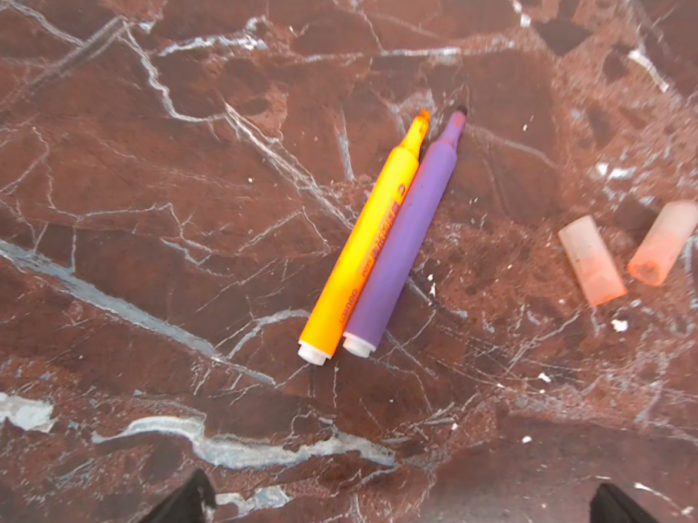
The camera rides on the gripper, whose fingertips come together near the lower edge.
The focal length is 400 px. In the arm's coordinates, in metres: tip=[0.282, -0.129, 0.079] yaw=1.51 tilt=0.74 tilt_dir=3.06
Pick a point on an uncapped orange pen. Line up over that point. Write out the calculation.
Uncapped orange pen: pixel (359, 244)
Spot straight below the gripper: (389, 465)
Error right in the image: about -0.013 m
Error up in the image: about 0.085 m
Image right, in the arm's axes = (cos(yaw), sin(yaw)) = (cos(1.51), sin(1.51)) = (0.061, 0.998)
Image up, in the arm's axes = (-sin(yaw), cos(yaw)) = (-0.998, 0.061)
Move = error right * image right + error up * image up = -0.013 * (0.061, 0.998) + 0.085 * (-0.998, 0.061) = (-0.086, -0.008) m
New position = tip + move = (0.282, -0.129) + (-0.086, -0.008) = (0.196, -0.137) m
Length of the move = sqrt((-0.086)^2 + (-0.008)^2) = 0.086 m
Lined up before moving (within 0.02 m)? 0.086 >= 0.02, so no
